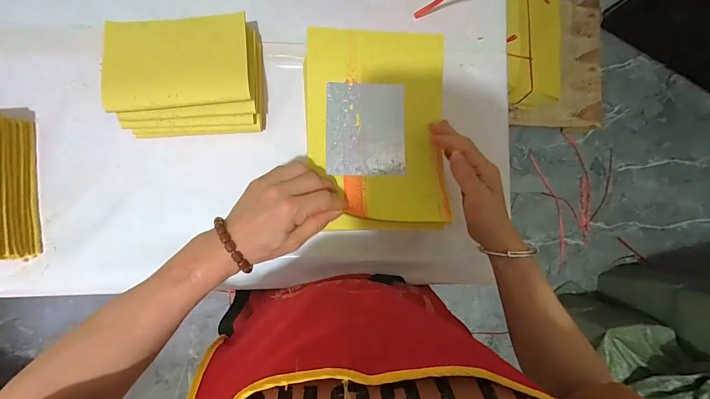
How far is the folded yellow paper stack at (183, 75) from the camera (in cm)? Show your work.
Endpoints: (100, 74), (265, 74)
True span ≈ 19.5 cm
Span in pixels = 265 - 100 = 165 px
Focal length ≈ 330 px
Distance = focal length * true span / span in pixels = 330 * 19.5 / 165 = 39.0 cm
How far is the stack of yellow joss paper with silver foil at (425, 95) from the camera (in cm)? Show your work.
Endpoints: (376, 31), (376, 230)
True span ≈ 21.7 cm
Span in pixels = 230 - 31 = 199 px
Distance = focal length * true span / span in pixels = 330 * 21.7 / 199 = 36.0 cm
